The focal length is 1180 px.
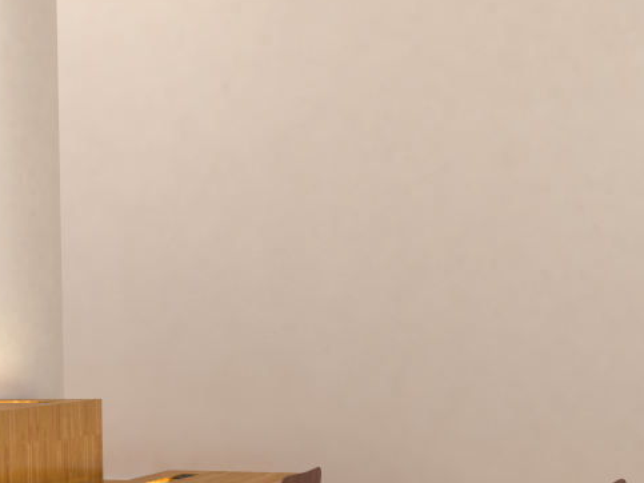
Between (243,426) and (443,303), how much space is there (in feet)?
4.70

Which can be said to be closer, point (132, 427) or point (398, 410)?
point (398, 410)

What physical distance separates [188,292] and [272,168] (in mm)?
916

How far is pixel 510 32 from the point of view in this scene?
6454 mm

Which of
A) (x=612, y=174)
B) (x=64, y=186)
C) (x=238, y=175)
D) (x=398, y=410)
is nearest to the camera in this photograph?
(x=612, y=174)

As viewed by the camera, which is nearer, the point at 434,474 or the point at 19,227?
the point at 19,227

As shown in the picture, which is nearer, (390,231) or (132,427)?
(390,231)

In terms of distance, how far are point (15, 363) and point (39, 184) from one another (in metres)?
0.85

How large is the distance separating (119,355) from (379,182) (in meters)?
1.99

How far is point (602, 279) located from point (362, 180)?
1.48 meters

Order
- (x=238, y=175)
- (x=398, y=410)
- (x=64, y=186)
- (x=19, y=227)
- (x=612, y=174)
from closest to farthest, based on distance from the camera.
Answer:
(x=19, y=227), (x=612, y=174), (x=398, y=410), (x=238, y=175), (x=64, y=186)

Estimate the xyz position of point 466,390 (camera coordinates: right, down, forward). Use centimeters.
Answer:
(79, 82, 644)

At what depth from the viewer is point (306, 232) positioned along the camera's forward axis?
687cm

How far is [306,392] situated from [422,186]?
137 cm

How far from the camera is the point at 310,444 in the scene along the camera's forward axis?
6.79 metres

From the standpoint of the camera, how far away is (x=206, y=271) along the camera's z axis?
712cm

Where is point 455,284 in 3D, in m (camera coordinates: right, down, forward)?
(0.74, 0.24, 6.50)

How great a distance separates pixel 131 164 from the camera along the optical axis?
738 centimetres

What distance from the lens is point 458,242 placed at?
6504 millimetres

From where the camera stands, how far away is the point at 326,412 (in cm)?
676

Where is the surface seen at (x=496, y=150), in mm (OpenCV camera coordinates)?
(954, -497, 6446)

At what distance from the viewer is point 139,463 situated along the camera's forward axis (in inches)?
285

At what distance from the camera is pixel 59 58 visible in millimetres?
7633
